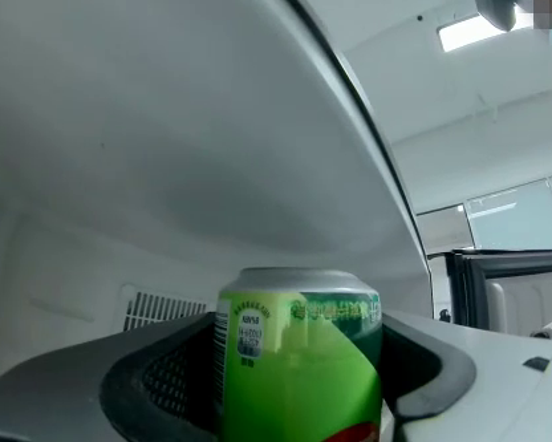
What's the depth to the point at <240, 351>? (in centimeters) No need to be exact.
About 7 cm
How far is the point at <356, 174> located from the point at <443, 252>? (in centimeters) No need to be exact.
About 23 cm
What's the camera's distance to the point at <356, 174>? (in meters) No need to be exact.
About 0.05 m
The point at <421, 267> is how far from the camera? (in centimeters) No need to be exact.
About 15 cm
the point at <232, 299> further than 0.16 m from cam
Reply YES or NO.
NO
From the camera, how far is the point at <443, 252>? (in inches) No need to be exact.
About 7 in
